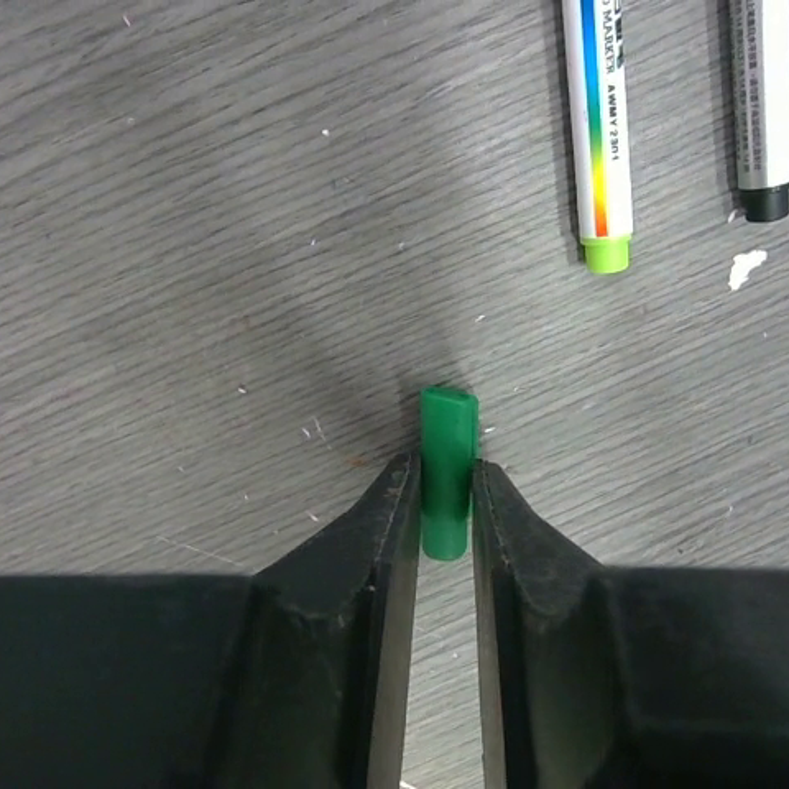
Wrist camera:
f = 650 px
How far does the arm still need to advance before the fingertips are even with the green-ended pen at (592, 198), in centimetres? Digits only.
3.0

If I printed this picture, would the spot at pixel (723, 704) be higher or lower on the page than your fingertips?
lower

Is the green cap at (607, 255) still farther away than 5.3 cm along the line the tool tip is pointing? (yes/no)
no

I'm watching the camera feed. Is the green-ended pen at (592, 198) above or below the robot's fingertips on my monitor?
above

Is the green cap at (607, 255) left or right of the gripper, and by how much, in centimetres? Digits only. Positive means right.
3.4

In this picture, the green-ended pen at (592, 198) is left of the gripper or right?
right

